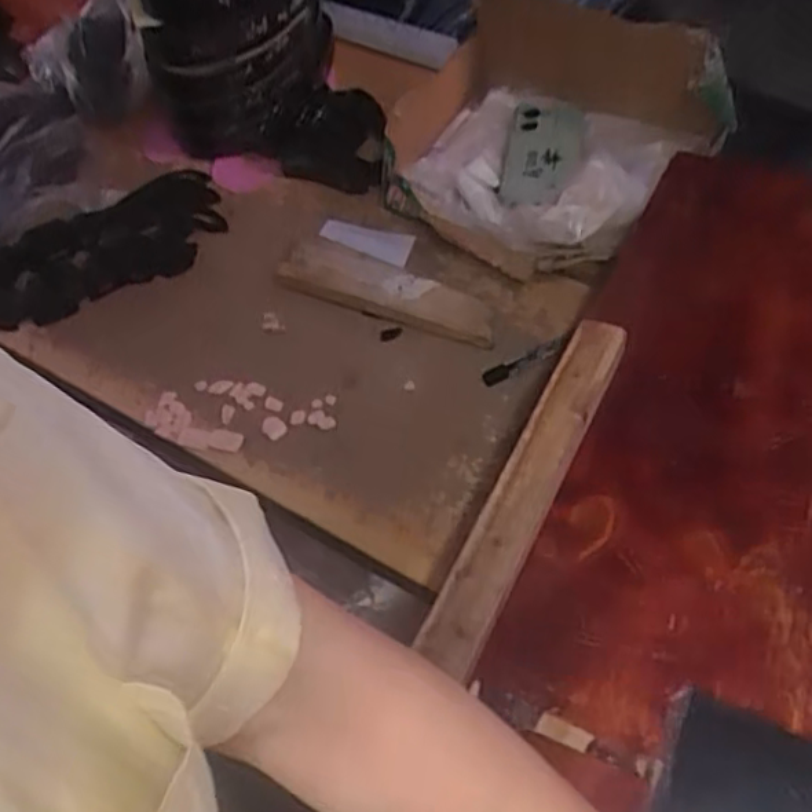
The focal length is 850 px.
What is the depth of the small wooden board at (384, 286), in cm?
85.4
